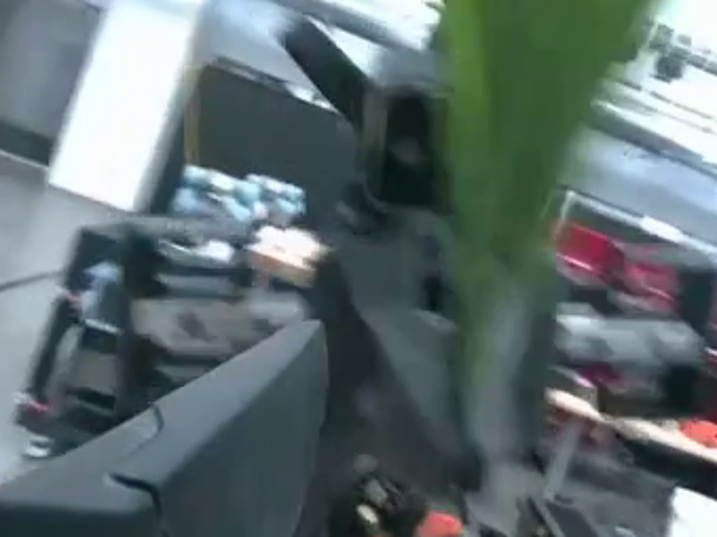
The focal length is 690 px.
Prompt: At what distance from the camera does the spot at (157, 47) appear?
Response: The estimated depth of the spot at (157, 47) from the camera is 4.865 m.

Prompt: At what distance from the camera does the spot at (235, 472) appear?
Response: The estimated depth of the spot at (235, 472) from the camera is 0.076 m.

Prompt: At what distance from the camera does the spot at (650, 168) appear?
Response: The estimated depth of the spot at (650, 168) from the camera is 4.349 m.

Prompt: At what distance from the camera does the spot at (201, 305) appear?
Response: The estimated depth of the spot at (201, 305) from the camera is 0.210 m.

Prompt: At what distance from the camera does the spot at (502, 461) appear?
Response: The estimated depth of the spot at (502, 461) from the camera is 0.143 m.

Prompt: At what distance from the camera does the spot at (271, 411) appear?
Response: The estimated depth of the spot at (271, 411) from the camera is 0.084 m.

